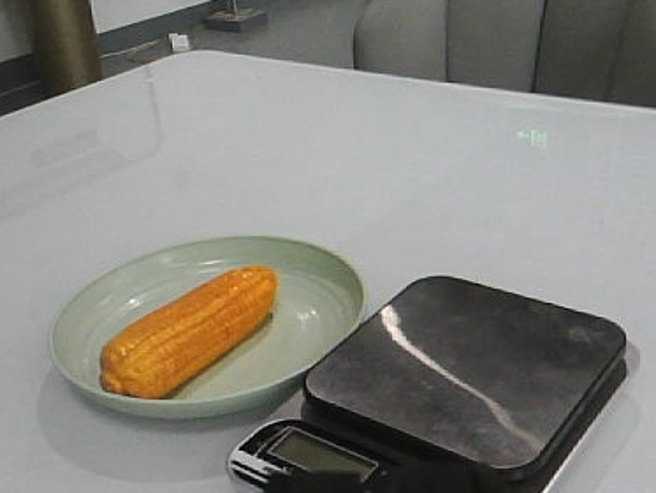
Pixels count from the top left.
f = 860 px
Pushing the scale located at 470,363 rightward: does that bring it nearer the image centre? no
Which border of the frame, right or left, lies furthest from the scale located at 470,363? left
